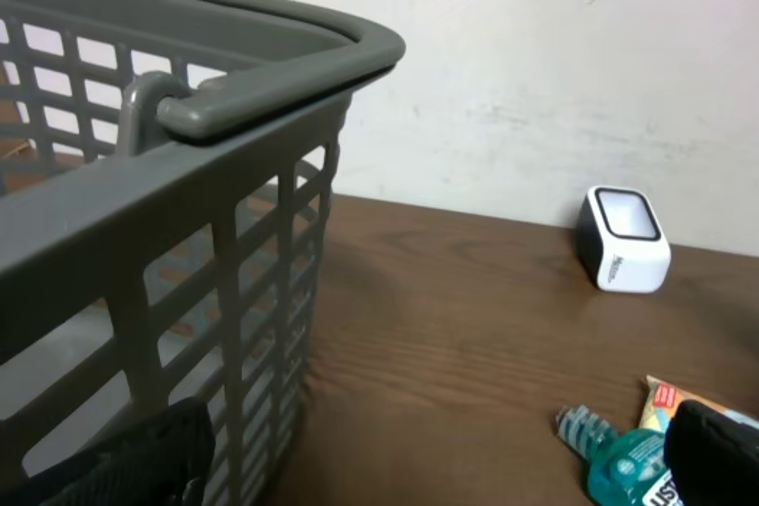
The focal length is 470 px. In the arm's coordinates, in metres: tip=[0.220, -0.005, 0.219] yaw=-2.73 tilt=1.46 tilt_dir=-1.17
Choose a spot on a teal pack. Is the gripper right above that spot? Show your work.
Teal pack: at (627, 475)
Spot straight below the gripper: below the image
Gap right in the image ≈ 0.159 m
Gap up in the image ≈ 0.122 m
Image right, in the arm's axes = (cos(yaw), sin(yaw)) = (cos(-2.73), sin(-2.73)) = (-0.916, -0.400)
Image up, in the arm's axes = (-sin(yaw), cos(yaw)) = (0.400, -0.916)
Move = gap right * image right + gap up * image up = 0.159 * (-0.916, -0.400) + 0.122 * (0.400, -0.916) = (-0.097, -0.175) m
Target = tip + move = (0.220, -0.005) + (-0.097, -0.175) = (0.123, -0.180) m
Distance to move = sqrt((-0.097)^2 + (-0.175)^2) = 0.200 m
Lined up (within 0.02 m)? 0.200 >= 0.02, so no
